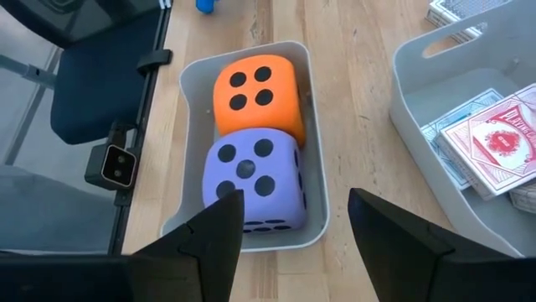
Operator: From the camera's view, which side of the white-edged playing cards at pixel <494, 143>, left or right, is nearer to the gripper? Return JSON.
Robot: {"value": "left"}
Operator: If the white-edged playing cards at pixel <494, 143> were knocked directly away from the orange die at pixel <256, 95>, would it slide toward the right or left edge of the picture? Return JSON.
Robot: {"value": "right"}
